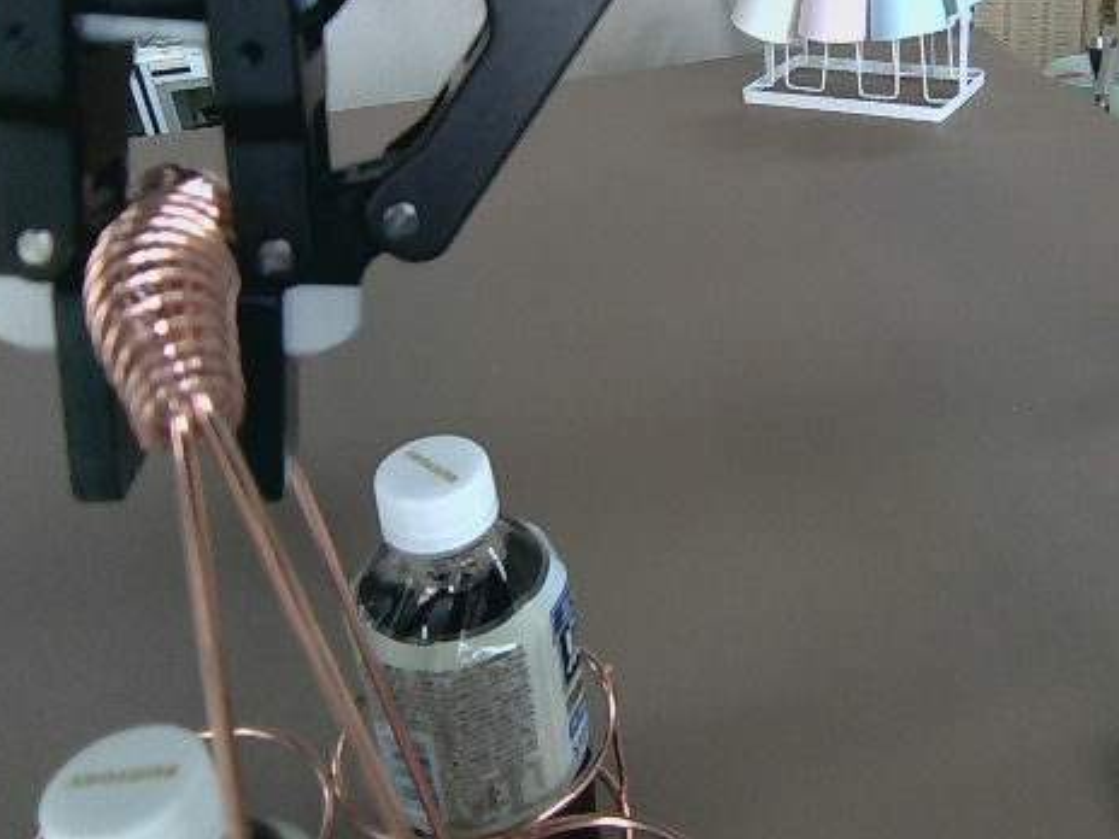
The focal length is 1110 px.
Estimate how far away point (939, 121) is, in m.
1.10
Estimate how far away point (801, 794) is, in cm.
44.1
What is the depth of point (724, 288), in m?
0.83
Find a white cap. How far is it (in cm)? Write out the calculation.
Pixel: (432, 483)
Opposite edges: (376, 506), (492, 483)
Size in the image = sqrt((492 - 376)^2 + (506 - 483)^2) = 118 px
True size: about 3.0 cm
Distance = focal length * true size / size in the image = 1110 * 3.0 / 118 = 28.2 cm
